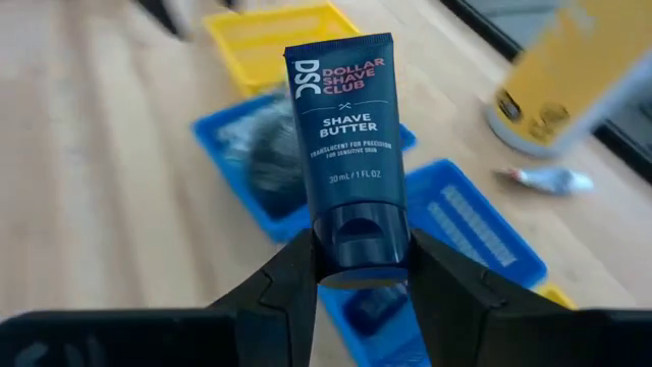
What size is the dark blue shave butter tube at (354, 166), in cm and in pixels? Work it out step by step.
True size ~ 7.4 cm
Edge pixels: (337, 39), (371, 286)
Size in the image = sqrt((371 - 337)**2 + (286 - 39)**2) = 249 px
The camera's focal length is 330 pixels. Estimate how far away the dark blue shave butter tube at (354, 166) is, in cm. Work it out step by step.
Distance from the camera = focal length * true size / size in the image = 330 * 7.4 / 249 = 9.8 cm
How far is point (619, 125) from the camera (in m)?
0.410
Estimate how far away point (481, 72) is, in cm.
46.8
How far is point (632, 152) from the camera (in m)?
0.395
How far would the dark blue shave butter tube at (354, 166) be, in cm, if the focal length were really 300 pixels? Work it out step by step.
Distance from the camera = focal length * true size / size in the image = 300 * 7.4 / 249 = 8.9 cm
